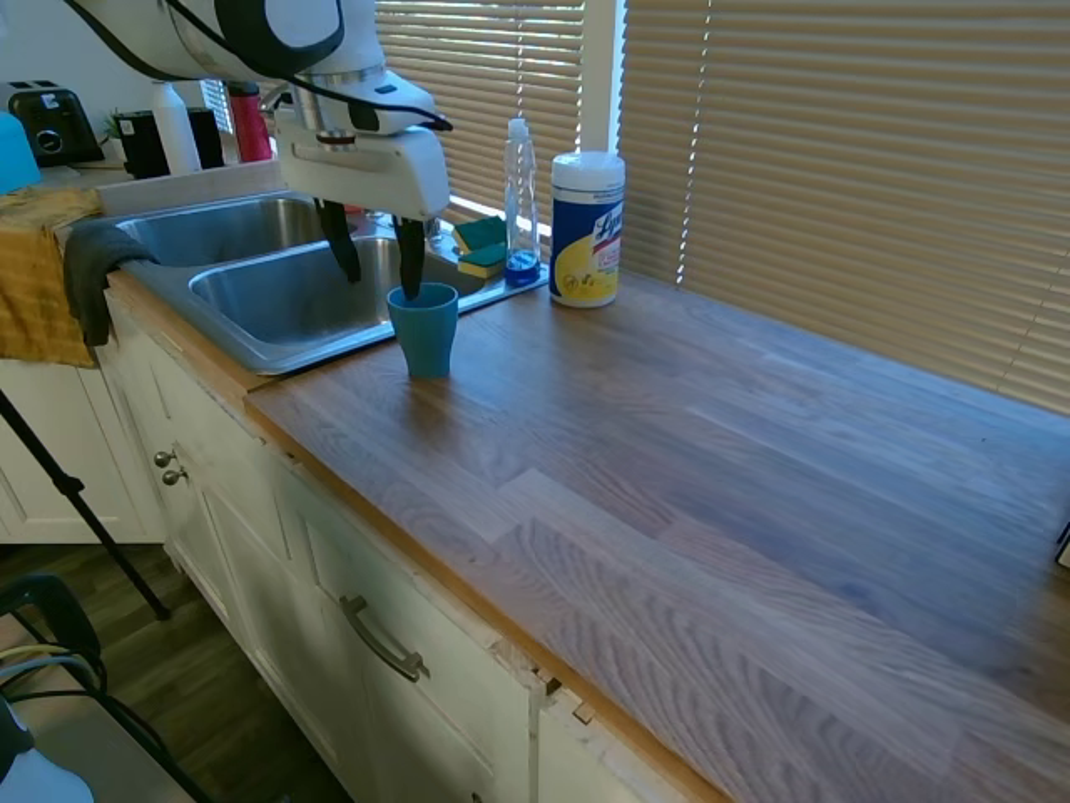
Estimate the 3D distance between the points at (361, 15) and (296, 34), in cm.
9.1
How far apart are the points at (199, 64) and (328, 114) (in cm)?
10.4
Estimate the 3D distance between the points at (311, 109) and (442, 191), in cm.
12.8
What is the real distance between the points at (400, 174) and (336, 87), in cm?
8.4
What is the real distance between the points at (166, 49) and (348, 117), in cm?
13.7
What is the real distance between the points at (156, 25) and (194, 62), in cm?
3.1
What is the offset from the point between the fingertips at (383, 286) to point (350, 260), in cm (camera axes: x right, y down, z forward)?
-3.7, -2.9, 0.1
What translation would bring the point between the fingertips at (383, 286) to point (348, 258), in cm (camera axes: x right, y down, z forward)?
-3.8, -3.1, -0.1
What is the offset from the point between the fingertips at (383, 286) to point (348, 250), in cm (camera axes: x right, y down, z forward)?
-3.7, -3.9, -0.5
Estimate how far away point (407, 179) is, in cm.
58.4
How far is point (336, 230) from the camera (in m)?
0.687
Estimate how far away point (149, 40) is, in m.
0.486
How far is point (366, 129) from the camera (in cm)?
56.0
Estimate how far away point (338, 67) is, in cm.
54.5
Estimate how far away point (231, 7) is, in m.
0.440
